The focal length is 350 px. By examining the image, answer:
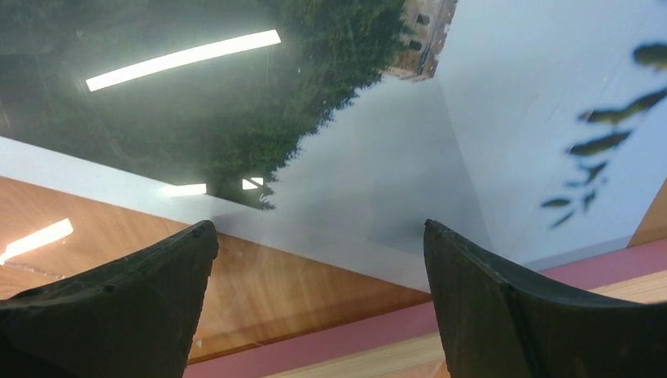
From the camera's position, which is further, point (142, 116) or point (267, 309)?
point (267, 309)

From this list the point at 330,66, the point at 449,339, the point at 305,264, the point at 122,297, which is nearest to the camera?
the point at 122,297

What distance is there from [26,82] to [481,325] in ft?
0.585

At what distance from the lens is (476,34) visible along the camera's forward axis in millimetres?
137

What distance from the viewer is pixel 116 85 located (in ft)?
0.440

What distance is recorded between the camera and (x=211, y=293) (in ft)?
0.529

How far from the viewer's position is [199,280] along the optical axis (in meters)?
0.131

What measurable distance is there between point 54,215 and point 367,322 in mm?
147

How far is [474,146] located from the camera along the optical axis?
14.8cm

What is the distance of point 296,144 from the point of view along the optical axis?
5.64 inches

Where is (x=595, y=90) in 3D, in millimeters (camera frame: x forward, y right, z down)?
(145, 109, -41)

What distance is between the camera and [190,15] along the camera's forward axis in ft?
0.423

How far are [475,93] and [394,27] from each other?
42mm

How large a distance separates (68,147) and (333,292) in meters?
0.128

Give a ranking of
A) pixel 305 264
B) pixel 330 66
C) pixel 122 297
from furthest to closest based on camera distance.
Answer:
pixel 305 264
pixel 330 66
pixel 122 297

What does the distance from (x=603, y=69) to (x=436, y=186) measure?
0.083 meters

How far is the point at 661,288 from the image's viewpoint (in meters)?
0.148

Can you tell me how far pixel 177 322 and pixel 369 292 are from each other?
86 mm

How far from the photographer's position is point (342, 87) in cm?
13.9

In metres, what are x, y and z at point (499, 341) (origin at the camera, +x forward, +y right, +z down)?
(0.081, 0.038, 0.035)

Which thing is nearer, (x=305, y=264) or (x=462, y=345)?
(x=462, y=345)

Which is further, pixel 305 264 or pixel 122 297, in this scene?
pixel 305 264

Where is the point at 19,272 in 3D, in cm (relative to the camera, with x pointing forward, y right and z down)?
(15.3, -14.0, 3.7)
